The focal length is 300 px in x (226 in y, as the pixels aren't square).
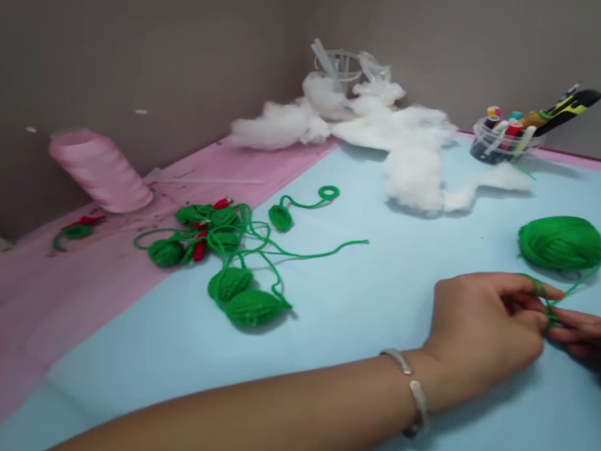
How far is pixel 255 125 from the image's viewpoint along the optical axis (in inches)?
15.43

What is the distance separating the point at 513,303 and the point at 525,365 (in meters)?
0.071

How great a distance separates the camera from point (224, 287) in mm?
265

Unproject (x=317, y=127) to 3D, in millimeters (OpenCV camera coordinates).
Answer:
(25, -196, 423)

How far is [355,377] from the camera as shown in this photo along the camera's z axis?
192mm

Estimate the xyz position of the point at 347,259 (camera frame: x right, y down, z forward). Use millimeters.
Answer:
(47, 43, 300)

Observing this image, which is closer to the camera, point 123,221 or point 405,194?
point 405,194

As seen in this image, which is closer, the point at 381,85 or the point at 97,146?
the point at 97,146

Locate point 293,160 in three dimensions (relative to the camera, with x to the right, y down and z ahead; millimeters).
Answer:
(-11, -130, 435)

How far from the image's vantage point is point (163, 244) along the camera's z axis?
29.9 centimetres

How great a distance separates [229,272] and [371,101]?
1.254 feet

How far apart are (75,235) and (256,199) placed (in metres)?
0.181

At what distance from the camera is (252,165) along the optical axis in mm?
428

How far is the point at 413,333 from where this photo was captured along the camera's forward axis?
248 millimetres

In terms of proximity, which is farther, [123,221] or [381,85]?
[381,85]

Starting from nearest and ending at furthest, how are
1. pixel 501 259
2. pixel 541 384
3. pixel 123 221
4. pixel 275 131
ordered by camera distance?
pixel 541 384 → pixel 501 259 → pixel 123 221 → pixel 275 131

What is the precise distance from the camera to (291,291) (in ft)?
0.930

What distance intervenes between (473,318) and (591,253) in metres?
0.153

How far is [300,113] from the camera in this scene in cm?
39.9

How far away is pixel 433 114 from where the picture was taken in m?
0.419

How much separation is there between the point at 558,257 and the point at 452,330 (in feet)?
0.488

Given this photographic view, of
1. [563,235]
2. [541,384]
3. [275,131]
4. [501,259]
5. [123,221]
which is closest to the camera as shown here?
[541,384]

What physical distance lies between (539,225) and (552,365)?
0.146 meters
